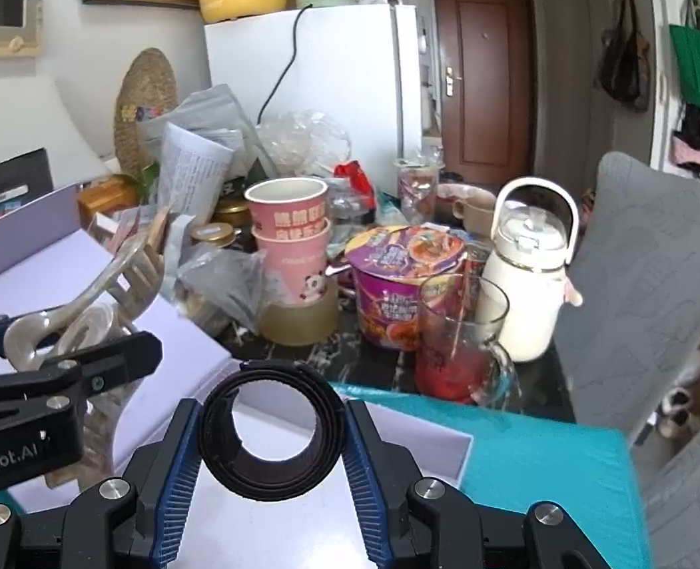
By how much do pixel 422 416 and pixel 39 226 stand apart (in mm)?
412

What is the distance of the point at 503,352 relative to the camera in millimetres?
328

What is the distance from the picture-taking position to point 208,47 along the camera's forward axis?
84.8 cm

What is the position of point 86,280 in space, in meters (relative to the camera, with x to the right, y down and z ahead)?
(-0.245, -0.005, 0.327)

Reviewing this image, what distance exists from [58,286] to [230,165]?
0.931 ft

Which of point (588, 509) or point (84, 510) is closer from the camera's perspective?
point (84, 510)

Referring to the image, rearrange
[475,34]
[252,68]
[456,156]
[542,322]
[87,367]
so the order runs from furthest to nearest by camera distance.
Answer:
[456,156] → [475,34] → [252,68] → [542,322] → [87,367]

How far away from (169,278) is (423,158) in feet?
1.619

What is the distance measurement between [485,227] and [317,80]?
50.2 centimetres

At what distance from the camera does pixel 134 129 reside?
0.554m

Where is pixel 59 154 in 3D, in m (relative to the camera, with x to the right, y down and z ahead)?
(-0.431, -0.208, 0.487)

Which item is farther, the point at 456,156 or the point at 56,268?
the point at 456,156

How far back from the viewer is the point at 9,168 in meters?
0.305

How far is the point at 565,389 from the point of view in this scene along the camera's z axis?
40.8 cm

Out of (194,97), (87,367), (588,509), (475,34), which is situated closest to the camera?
(87,367)

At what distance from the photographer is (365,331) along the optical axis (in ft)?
1.580

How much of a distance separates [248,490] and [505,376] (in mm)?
274

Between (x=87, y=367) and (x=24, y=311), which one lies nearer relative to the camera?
(x=87, y=367)

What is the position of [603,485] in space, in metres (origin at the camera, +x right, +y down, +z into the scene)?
(0.226, 0.162, 0.271)

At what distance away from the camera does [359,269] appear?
1.407ft

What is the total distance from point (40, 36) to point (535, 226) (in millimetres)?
757

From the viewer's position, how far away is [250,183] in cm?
56.6

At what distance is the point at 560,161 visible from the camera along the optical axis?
9.623 ft
